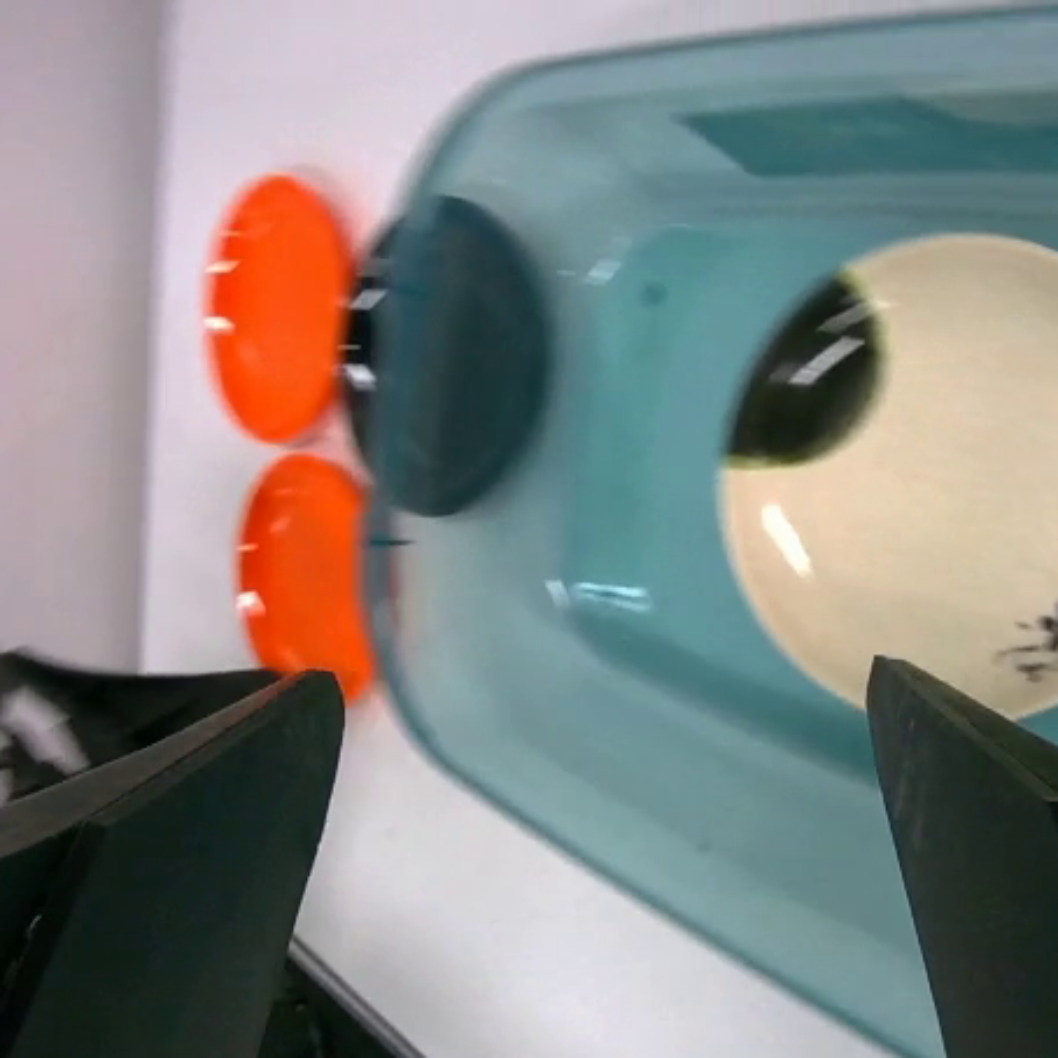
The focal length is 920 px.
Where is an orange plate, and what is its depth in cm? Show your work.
Position in the image: (276, 273)
Edges: (258, 437), (291, 178)
Apparent size = √((291 - 258)² + (437 - 178)²) = 261 px
True size ≈ 14.9 cm
Depth = focal length × true size / apparent size = 920 × 14.9 / 261 = 52.5 cm
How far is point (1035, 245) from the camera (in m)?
0.257
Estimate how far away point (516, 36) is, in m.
0.409
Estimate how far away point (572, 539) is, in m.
0.411
